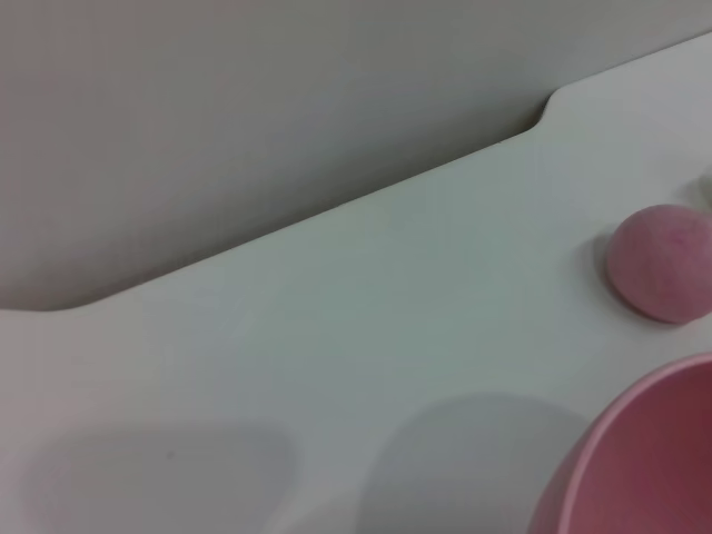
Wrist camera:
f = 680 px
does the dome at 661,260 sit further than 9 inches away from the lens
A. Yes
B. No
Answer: A. Yes
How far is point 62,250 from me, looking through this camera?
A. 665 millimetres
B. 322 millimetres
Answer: B. 322 millimetres
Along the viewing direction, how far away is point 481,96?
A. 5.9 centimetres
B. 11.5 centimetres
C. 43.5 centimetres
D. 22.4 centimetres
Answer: C. 43.5 centimetres
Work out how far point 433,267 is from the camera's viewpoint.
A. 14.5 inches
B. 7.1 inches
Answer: A. 14.5 inches
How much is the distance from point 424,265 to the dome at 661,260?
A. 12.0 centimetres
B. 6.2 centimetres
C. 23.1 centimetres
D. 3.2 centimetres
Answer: A. 12.0 centimetres
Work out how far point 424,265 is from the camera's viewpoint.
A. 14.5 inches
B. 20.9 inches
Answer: A. 14.5 inches
